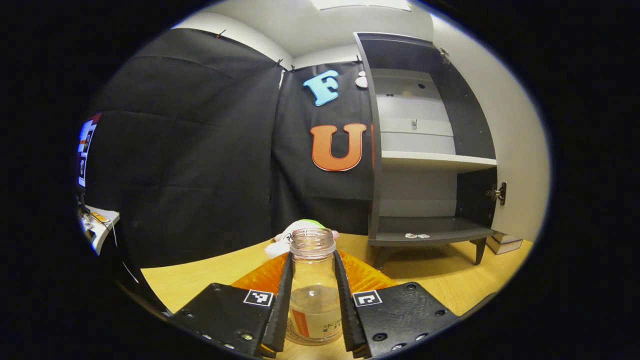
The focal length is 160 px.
How much greater is the camera distance to pixel (439, 99) than to pixel (227, 266)?
1) 0.478 m
2) 0.133 m
3) 0.252 m
2) 0.133 m
Does pixel (342, 227) lie beyond 0.6 m of the camera?
1) No
2) Yes
2) Yes
Which is nearer to us in this shot, pixel (272, 102) or the wooden table at (210, 275)?
1) pixel (272, 102)
2) the wooden table at (210, 275)
2) the wooden table at (210, 275)
How far does the camera sit from pixel (426, 89)?
1) 0.122 m
2) 0.247 m
3) 0.500 m
4) 0.060 m
3) 0.500 m
